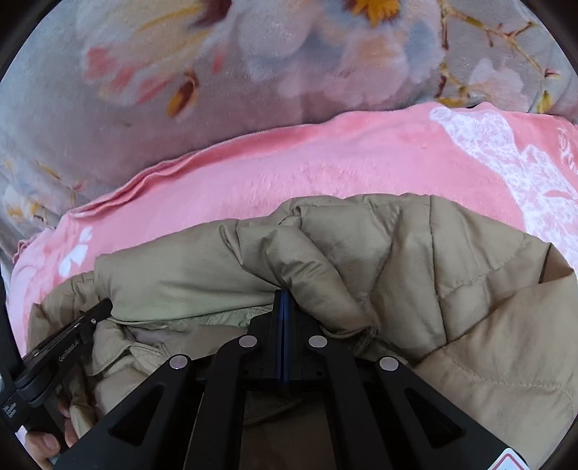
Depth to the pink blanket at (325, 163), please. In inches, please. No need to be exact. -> It's roughly 7 in from the lens.
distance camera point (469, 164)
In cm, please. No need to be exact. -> It's about 14 cm away.
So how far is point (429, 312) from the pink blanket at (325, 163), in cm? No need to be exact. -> About 13 cm.
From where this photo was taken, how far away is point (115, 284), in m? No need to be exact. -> I'd estimate 0.13 m.
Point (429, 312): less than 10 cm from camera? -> Yes
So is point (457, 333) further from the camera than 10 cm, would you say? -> No
